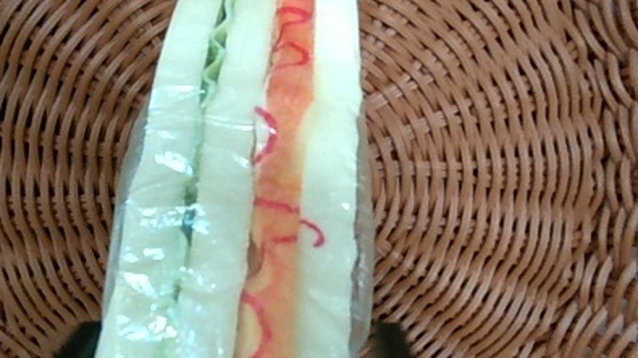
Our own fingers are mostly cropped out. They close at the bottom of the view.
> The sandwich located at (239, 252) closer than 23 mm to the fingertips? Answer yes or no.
no
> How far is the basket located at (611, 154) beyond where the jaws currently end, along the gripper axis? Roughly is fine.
5 cm
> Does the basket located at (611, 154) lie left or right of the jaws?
right
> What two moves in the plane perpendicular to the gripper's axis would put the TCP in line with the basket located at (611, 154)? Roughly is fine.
right: 12 cm and up: 4 cm
